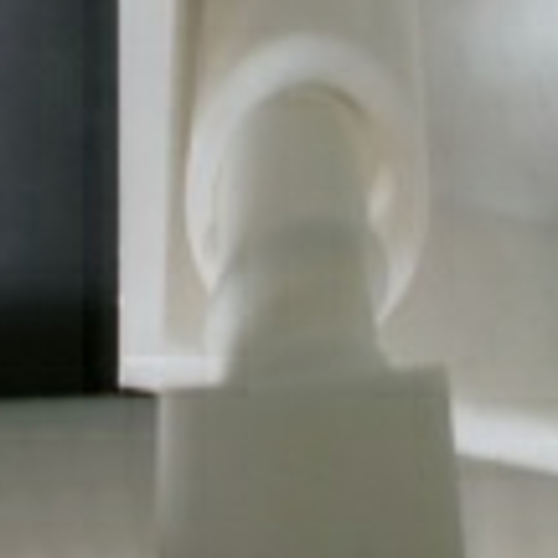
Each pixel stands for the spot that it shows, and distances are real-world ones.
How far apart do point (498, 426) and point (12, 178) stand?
91mm

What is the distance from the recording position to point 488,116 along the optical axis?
13.9cm

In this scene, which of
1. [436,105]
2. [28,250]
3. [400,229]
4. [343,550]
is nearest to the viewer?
[343,550]

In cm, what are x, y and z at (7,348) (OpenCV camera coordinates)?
(-5.8, 0.8, 17.2)

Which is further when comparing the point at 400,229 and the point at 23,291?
the point at 23,291

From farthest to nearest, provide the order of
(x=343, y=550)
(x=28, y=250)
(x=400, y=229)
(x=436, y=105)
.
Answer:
(x=28, y=250) > (x=436, y=105) > (x=400, y=229) > (x=343, y=550)

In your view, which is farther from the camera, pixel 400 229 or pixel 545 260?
pixel 545 260

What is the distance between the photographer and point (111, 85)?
14.3cm

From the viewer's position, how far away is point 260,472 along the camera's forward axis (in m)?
0.078

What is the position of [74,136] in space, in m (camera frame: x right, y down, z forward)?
(-0.037, -0.014, 0.148)

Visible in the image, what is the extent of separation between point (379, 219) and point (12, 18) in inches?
2.87

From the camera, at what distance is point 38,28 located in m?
0.138

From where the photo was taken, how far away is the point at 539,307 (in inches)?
5.49

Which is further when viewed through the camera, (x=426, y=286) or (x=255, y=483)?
(x=426, y=286)

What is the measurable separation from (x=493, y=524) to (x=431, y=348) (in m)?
0.034

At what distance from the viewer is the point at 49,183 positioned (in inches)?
5.99

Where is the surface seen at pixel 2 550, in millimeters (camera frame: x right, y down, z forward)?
(-56, 31, 163)

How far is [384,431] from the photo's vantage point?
0.258ft

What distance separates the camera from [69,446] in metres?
0.172

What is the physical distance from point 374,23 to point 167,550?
0.050 m

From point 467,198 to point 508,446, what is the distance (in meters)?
0.028

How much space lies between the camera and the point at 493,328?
0.137 meters

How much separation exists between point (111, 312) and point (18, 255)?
19 millimetres
